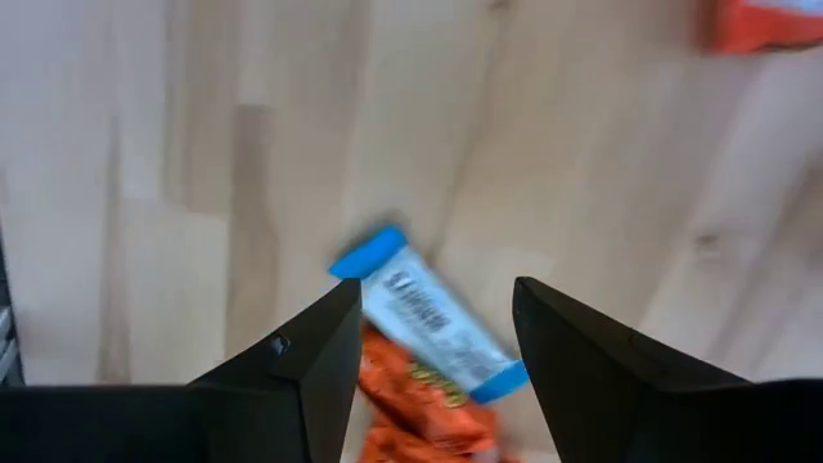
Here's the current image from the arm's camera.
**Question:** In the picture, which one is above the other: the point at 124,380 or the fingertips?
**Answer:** The fingertips appear above the point at 124,380 in the picture.

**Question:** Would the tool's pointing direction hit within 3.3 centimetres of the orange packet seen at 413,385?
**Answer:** nope

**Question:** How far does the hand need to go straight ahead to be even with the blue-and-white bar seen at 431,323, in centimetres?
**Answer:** The along-axis distance from the fingertips to the blue-and-white bar seen at 431,323 works out to 5.1 centimetres.

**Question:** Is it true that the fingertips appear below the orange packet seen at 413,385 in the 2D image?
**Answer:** Nope.

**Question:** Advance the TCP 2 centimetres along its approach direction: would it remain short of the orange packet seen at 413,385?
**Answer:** yep

